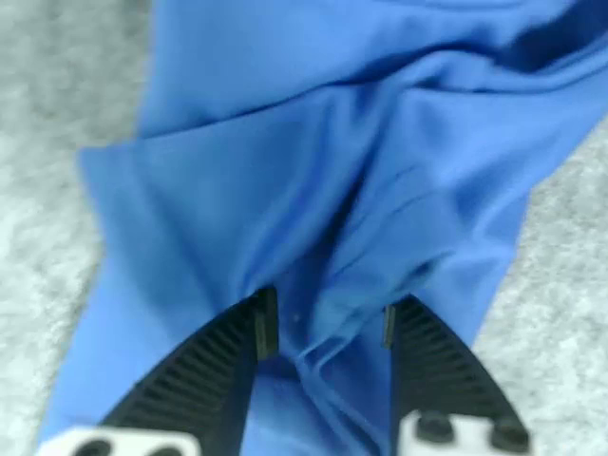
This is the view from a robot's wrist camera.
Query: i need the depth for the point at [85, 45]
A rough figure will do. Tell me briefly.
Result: That's 5 inches.
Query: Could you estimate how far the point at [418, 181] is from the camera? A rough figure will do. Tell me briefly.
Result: About 4 inches from the camera.
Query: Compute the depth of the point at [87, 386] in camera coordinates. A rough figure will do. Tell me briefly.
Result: It's 6 inches away.
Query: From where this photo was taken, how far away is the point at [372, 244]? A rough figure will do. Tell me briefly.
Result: 4 inches or so.
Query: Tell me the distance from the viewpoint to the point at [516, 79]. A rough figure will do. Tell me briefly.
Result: It's about 4 inches away.
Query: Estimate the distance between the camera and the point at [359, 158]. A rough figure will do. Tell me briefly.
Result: Depth: 4 inches.
